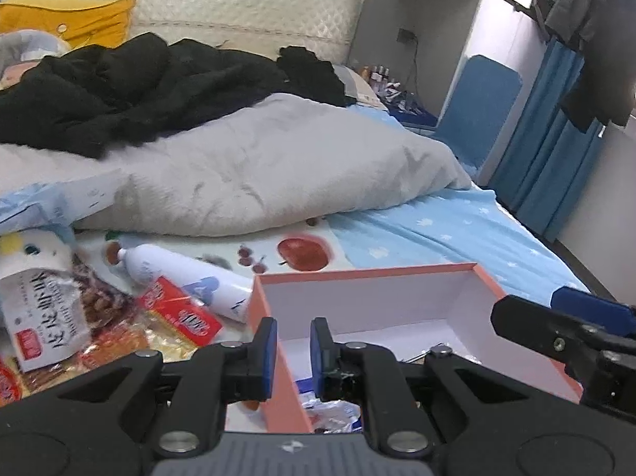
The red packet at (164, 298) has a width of 4 cm.
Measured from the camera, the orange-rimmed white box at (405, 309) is 53 cm away.
